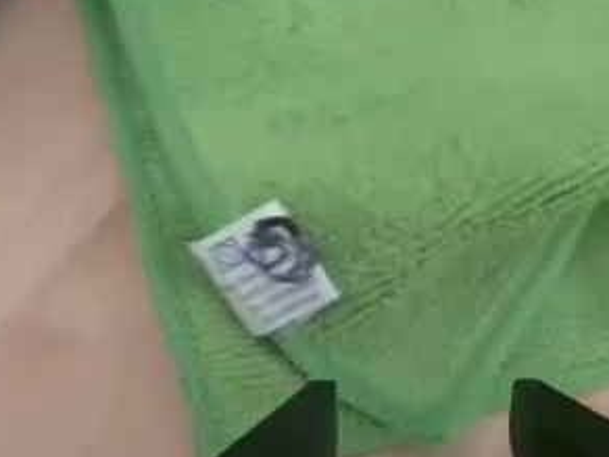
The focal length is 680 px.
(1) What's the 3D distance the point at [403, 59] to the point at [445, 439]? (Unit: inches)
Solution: It comes to 3.2 in.
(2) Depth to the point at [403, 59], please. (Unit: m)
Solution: About 0.150 m.
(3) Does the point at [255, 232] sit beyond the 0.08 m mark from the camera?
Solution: Yep.
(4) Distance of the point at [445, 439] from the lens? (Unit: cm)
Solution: Around 12.1 cm.
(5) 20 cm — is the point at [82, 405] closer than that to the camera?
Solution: Yep.
